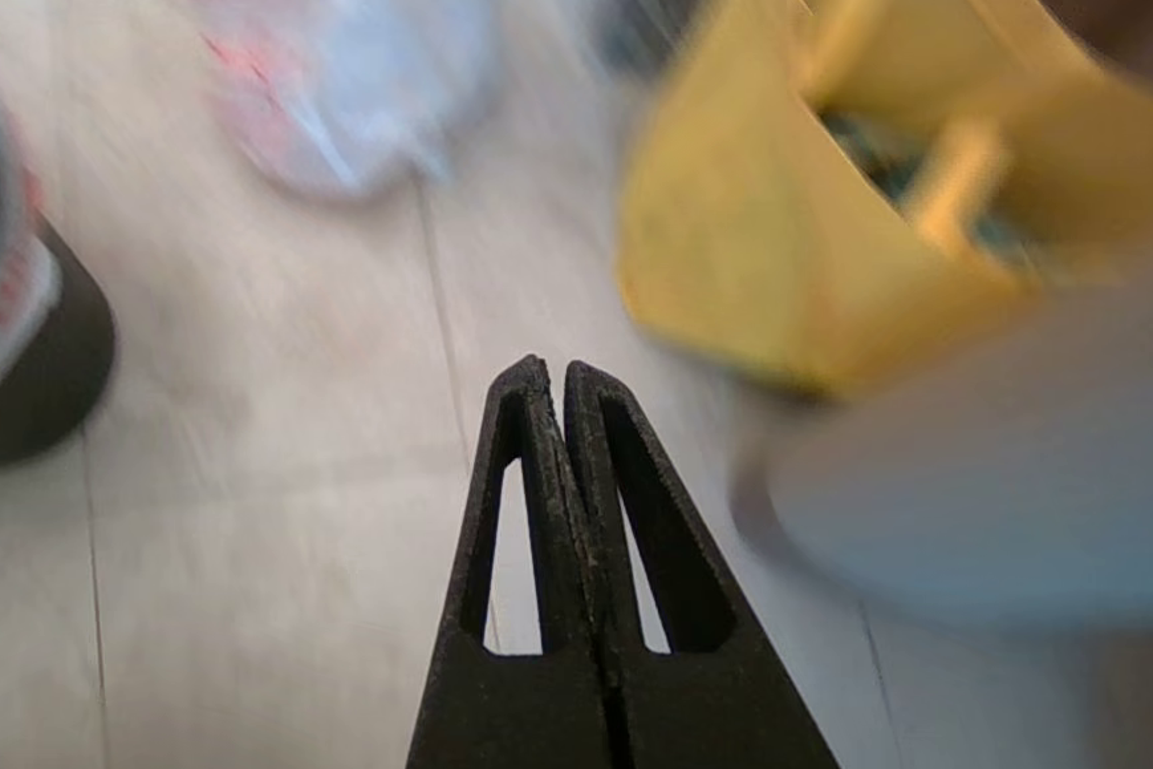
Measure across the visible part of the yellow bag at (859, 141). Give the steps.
Actual size ≈ 33.7 cm
Edges: (620, 256), (1074, 39)
Size in pixels = √((1074 - 620)² + (256 - 39)²) = 503 px
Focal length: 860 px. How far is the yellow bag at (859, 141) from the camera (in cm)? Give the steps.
Distance from the camera = focal length · actual size / size in pixels = 860 · 33.7 / 503 = 57.6 cm
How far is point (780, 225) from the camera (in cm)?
56.4
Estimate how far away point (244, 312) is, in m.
0.71
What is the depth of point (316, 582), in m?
0.67
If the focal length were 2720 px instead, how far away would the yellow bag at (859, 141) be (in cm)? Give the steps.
Distance from the camera = focal length · actual size / size in pixels = 2720 · 33.7 / 503 = 182.2 cm
